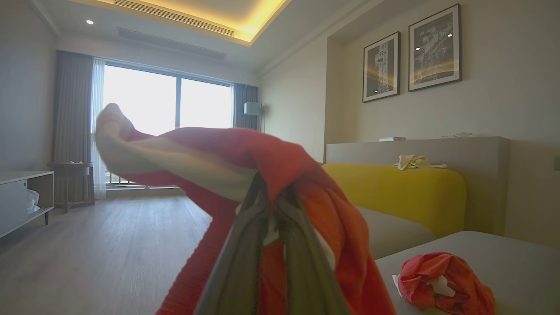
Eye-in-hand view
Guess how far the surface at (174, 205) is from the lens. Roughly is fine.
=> Around 281 centimeters.
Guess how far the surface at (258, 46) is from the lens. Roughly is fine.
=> Around 321 centimeters.
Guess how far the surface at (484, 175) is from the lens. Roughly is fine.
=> Around 121 centimeters.
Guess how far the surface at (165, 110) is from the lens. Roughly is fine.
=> Around 340 centimeters.
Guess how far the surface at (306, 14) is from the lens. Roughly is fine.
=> Around 249 centimeters.
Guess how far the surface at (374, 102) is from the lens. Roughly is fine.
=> Around 228 centimeters.
